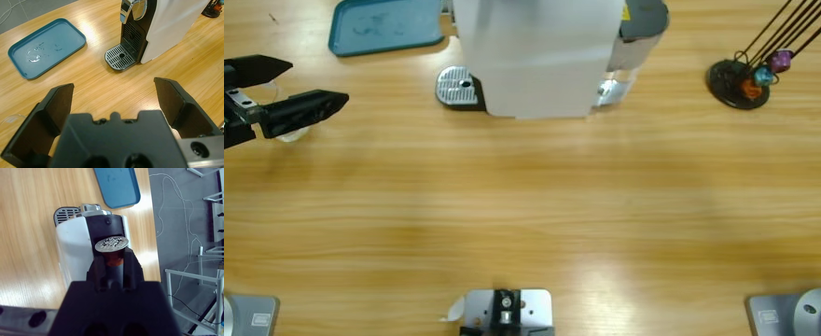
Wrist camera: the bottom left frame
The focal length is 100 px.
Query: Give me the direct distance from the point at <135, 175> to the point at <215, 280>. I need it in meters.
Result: Roughly 1.480 meters
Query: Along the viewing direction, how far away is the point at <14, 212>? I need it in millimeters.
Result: Roughly 236 millimeters
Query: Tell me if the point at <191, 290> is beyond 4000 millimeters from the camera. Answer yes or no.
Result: No
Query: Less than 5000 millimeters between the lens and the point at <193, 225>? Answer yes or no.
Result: Yes
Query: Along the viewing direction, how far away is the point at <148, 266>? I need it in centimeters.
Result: Roughly 48.1 centimeters
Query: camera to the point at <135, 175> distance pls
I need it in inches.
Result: Roughly 15.9 inches
